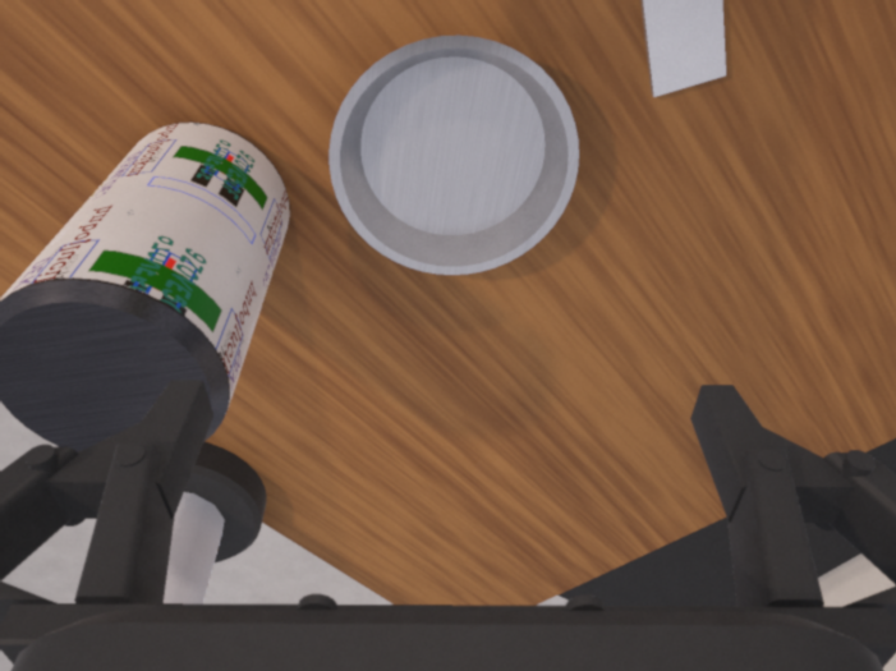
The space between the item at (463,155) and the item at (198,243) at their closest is 0.9 inches.
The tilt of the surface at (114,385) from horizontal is 0 deg.
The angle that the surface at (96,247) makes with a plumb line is 0 deg.
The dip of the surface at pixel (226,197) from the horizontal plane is 90 deg.
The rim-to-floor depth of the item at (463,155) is 0.6 inches.
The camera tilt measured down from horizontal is 53 deg.
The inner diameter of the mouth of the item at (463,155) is 3.4 inches.
